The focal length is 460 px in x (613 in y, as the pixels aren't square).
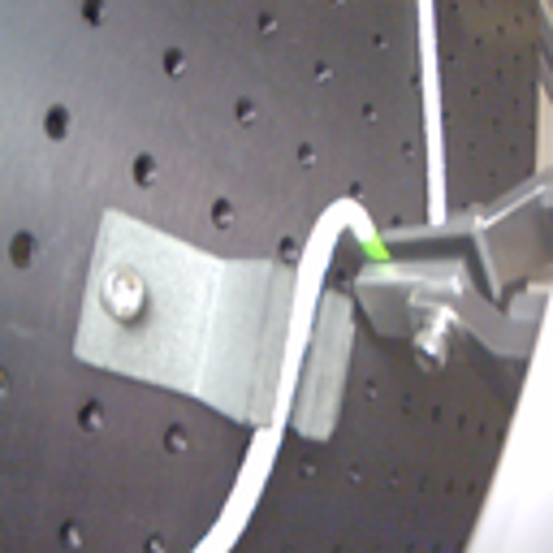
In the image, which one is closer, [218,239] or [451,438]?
[218,239]

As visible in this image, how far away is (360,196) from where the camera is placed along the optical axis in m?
0.159

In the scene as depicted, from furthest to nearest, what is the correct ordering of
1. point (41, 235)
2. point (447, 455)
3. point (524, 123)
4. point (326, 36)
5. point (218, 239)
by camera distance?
point (524, 123), point (447, 455), point (326, 36), point (218, 239), point (41, 235)

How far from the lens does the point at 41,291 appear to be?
0.315 ft

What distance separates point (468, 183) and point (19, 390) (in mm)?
196

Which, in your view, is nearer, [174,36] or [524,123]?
[174,36]

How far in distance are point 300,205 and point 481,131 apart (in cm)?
12.8

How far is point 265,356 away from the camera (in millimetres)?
101

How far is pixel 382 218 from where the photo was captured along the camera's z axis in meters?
0.165

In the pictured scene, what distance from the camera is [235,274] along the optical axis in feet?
0.375

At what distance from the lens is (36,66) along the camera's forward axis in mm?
93

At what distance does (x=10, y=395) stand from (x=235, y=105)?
8.5 cm

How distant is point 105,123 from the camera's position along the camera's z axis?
0.343ft

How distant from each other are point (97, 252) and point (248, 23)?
69 mm

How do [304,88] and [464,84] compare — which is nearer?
[304,88]

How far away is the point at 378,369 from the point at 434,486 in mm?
63

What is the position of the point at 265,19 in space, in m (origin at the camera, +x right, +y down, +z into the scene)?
(-0.005, -0.064, 0.140)

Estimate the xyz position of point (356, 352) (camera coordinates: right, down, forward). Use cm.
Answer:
(2.7, 1.9, 15.8)

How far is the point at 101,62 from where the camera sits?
0.339 ft

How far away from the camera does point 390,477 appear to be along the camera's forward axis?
0.178m

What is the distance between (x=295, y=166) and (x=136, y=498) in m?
0.087

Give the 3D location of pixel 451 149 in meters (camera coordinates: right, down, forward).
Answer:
(0.078, -0.045, 0.196)

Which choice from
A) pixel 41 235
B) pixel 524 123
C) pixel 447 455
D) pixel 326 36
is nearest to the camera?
pixel 41 235
